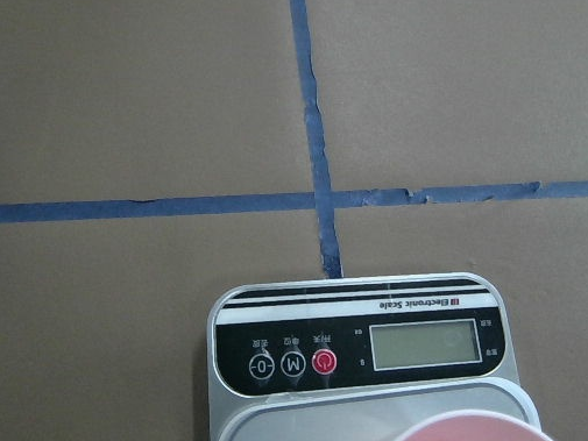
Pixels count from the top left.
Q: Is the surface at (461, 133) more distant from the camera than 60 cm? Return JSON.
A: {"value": false}
